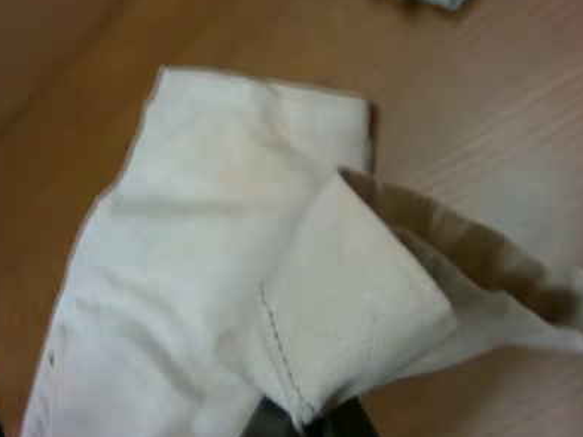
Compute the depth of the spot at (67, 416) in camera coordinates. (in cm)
approximately 51.4 cm
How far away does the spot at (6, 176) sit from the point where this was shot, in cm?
approximately 65.8 cm
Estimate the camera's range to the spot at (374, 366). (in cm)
approximately 8.5 cm
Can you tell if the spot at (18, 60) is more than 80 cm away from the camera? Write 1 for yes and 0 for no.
0
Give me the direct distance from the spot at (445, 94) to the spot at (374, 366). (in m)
approximately 0.318 m
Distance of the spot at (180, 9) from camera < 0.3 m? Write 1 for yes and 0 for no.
0
